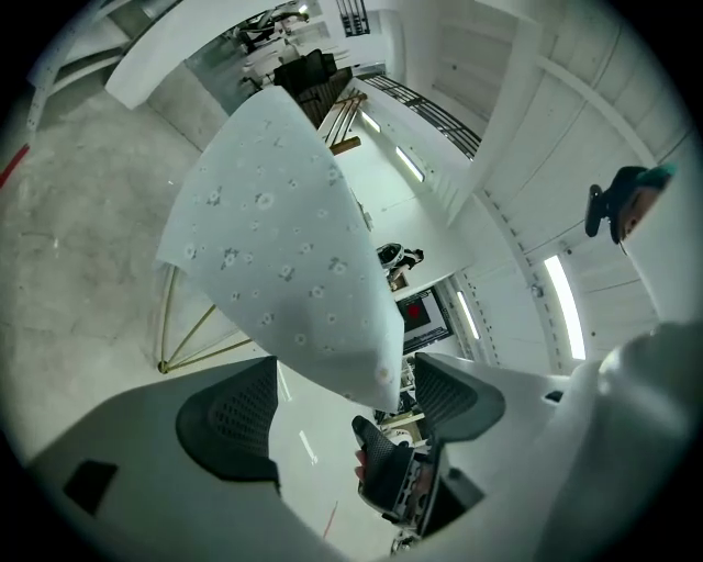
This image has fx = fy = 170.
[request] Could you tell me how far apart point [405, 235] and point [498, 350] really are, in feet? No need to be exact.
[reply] Between point [405, 235] and point [498, 350], the distance is 12 ft.
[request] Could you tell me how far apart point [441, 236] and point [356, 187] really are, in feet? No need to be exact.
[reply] Between point [441, 236] and point [356, 187], the distance is 8 ft.
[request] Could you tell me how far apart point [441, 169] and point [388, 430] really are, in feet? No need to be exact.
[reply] Between point [441, 169] and point [388, 430], the distance is 16 ft.
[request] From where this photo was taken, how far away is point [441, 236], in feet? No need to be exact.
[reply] From where the picture was taken, point [441, 236] is about 11 ft away.
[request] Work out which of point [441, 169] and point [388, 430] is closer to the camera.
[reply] For point [441, 169] versus point [388, 430], closer to the camera is point [388, 430].
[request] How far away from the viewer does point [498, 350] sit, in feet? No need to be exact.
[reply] The distance between the lens and point [498, 350] is 10 ft.
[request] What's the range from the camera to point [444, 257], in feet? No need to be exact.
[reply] Looking through the camera, point [444, 257] is about 11 ft away.
